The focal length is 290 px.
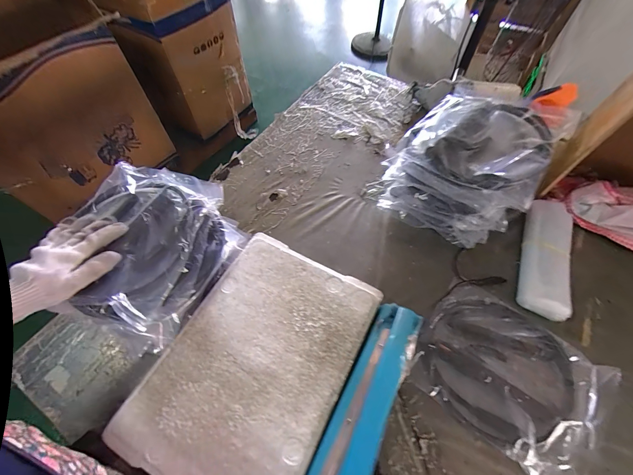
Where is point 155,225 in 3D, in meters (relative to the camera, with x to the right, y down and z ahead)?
(-0.290, -0.021, 0.517)

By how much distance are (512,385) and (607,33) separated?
1143mm

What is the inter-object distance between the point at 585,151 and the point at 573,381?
0.415 metres

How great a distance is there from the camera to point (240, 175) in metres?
0.778

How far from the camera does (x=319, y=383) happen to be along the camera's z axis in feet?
1.496

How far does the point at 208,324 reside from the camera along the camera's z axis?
0.501 m

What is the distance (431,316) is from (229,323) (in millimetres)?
381

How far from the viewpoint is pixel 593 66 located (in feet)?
3.162

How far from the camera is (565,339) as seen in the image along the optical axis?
1.761ft

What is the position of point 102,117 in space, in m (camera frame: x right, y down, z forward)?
(-0.929, -0.521, 1.243)

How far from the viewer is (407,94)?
2.746 ft

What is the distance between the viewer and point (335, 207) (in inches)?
27.87

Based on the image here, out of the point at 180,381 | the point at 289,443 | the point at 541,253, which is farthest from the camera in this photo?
the point at 541,253

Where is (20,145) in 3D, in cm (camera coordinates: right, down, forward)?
(-109.0, -33.8, 105.5)

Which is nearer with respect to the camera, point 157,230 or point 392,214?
point 157,230

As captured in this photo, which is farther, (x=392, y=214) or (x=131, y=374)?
(x=392, y=214)

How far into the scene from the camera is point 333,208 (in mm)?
707

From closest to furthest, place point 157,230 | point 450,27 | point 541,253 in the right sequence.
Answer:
point 157,230, point 541,253, point 450,27

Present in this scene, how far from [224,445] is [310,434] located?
0.409 ft

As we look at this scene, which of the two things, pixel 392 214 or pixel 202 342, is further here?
pixel 392 214

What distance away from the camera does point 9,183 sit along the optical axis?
1.108 meters

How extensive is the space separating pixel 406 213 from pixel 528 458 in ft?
1.557

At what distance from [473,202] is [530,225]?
0.671ft
